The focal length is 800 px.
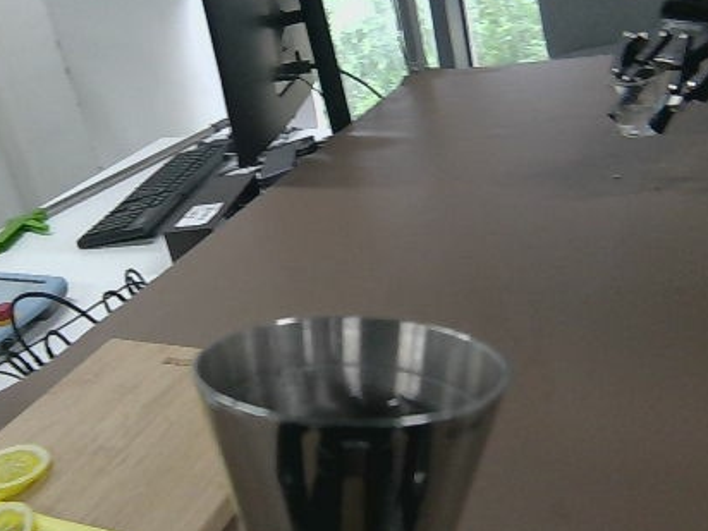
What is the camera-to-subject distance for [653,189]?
930 mm

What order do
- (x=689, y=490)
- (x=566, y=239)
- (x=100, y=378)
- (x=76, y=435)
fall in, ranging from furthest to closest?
(x=566, y=239)
(x=100, y=378)
(x=76, y=435)
(x=689, y=490)

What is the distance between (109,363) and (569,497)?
43.1 cm

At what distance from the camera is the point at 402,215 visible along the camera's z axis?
1010 millimetres

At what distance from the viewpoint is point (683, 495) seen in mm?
494

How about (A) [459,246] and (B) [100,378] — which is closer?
(B) [100,378]

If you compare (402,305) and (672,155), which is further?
(672,155)

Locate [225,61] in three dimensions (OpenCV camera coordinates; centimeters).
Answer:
(-19.5, -31.2, 119.4)

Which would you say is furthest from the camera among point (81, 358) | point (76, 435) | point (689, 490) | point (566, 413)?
point (81, 358)

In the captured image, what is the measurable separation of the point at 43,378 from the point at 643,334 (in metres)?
0.538

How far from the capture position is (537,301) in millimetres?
747

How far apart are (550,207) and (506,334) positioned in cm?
28.5

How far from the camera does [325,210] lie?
3.559 feet

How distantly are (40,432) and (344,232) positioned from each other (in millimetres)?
457

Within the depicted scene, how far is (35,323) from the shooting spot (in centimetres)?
104.2

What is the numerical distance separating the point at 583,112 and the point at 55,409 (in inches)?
36.73

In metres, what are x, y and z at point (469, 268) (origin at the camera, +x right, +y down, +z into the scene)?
(0.118, 0.003, 0.835)

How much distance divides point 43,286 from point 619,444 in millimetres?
847

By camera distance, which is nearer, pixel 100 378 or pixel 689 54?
pixel 100 378

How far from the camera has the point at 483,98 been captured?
4.865 feet

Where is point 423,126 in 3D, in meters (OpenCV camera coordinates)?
(0.119, -0.240, 1.382)

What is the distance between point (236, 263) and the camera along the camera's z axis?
3.174 ft

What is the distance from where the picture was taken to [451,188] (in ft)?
3.509
